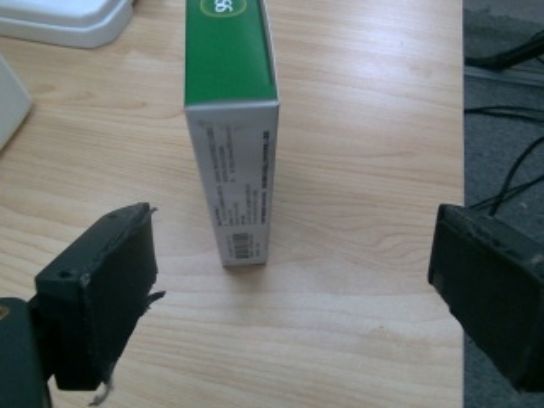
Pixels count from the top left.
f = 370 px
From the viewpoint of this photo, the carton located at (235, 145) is 12.5 cm away.
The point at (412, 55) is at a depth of 32.2 cm.
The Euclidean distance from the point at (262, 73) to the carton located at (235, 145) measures 2.5 cm.
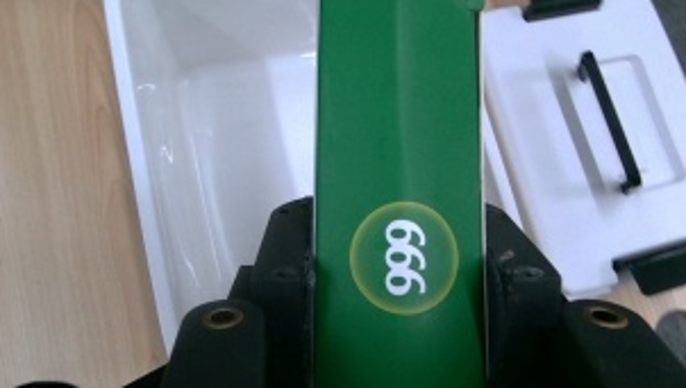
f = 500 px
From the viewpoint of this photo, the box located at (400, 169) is 8.3 cm away.
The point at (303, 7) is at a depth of 34.3 cm.
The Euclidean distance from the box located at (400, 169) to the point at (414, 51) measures 2.1 cm.
